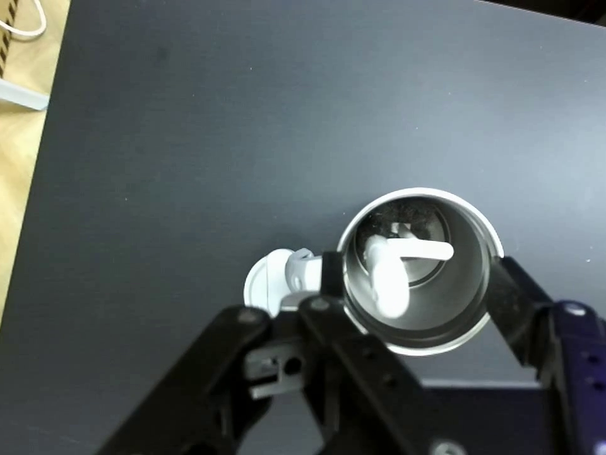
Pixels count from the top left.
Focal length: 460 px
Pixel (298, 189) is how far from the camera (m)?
Maybe 0.481 m.
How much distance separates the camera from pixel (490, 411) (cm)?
It's 8.7 cm away.
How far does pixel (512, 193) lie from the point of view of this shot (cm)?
Its depth is about 44.0 cm.
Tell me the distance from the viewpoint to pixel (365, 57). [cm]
The depth is 46.3 cm.
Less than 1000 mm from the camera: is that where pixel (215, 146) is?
Yes
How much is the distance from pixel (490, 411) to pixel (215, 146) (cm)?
That's roughly 44.7 cm.
